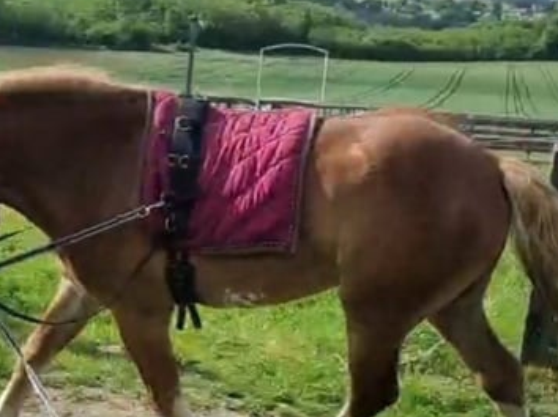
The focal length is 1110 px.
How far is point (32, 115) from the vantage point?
3.25 m

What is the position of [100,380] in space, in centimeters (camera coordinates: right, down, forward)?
(-60, 58, 370)

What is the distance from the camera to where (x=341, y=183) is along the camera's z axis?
9.99 ft

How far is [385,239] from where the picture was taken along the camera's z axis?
301 centimetres

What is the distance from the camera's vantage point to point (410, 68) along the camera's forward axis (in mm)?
3055

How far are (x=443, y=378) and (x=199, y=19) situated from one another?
1.31 metres

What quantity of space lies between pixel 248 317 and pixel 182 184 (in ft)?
2.19

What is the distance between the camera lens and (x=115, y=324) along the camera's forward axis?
3.44m

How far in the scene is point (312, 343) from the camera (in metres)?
3.48

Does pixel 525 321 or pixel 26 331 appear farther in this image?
pixel 26 331

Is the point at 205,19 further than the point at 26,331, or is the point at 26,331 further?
the point at 26,331

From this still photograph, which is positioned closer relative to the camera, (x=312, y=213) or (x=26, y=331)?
(x=312, y=213)

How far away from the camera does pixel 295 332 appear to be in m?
3.50

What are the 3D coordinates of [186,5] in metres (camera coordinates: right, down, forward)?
(-0.26, -0.57, 3.11)

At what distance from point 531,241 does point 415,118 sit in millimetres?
449

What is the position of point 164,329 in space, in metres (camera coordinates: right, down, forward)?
(-0.34, 0.36, 3.27)

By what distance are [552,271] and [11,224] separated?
1.97 meters

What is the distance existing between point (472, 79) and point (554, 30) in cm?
27

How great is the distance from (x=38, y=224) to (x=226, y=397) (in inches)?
31.6

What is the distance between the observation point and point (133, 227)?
321 cm

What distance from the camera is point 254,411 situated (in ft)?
11.4
